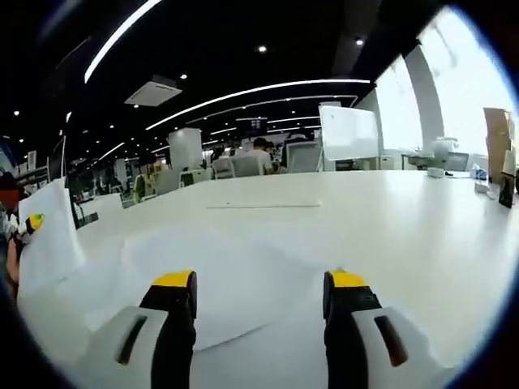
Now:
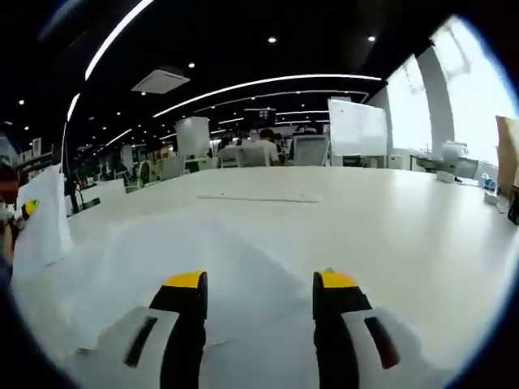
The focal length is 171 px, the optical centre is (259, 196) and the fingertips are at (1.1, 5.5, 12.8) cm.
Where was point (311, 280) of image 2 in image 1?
[322, 280]
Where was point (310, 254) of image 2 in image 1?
[314, 254]
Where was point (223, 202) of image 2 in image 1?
[225, 211]
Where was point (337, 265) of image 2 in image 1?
[346, 265]
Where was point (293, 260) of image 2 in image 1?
[298, 261]
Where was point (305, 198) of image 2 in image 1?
[304, 203]
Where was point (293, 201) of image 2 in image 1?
[293, 207]
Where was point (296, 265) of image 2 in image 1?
[303, 266]
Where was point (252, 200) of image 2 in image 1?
[253, 208]
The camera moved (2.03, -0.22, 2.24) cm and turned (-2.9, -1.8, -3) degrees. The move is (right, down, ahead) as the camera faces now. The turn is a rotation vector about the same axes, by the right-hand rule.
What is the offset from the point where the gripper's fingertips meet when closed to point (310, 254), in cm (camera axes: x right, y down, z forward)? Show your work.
Same point in image 1: (314, 254)
Lens distortion: too large to triangulate
Depth ≈ 17.3 cm
Right of the camera ≈ 5.5 cm
Down from the camera ≈ 6.2 cm
Offset = (right, down, depth) − fingertips = (5.5, 6.2, 17.3) − (1.1, 5.5, 12.8) = (4.4, 0.7, 4.5) cm
Between the fingers? no
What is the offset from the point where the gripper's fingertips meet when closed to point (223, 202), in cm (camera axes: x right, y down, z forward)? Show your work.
Same point in image 1: (225, 211)
Lens distortion: too large to triangulate
Depth ≈ 37.4 cm
Right of the camera ≈ -8.1 cm
Down from the camera ≈ 1.2 cm
Offset = (right, down, depth) − fingertips = (-8.1, 1.2, 37.4) − (1.1, 5.5, 12.8) = (-9.2, -4.3, 24.6) cm
Between the fingers? no
